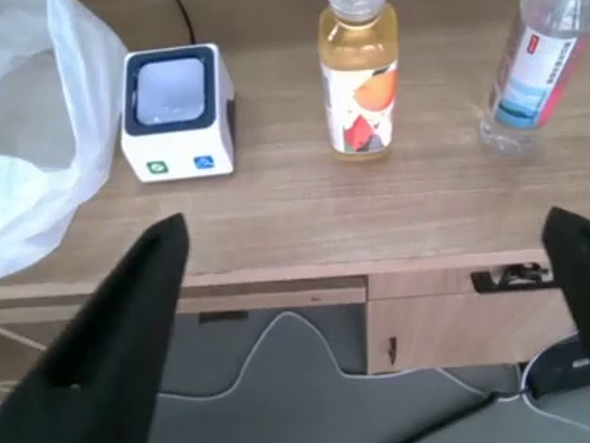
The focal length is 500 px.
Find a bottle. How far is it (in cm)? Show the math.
Location: (347, 53)
Opposite edges: (322, 68), (397, 68)
Size in pixels = 397 − 322 = 75 px
Physical size ≈ 5.8 cm
Distance = focal length × physical size ÷ size in pixels = 500 × 5.8 ÷ 75 = 38.7 cm
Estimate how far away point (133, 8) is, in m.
0.569
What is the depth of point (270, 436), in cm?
105.5
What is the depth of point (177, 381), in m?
1.060
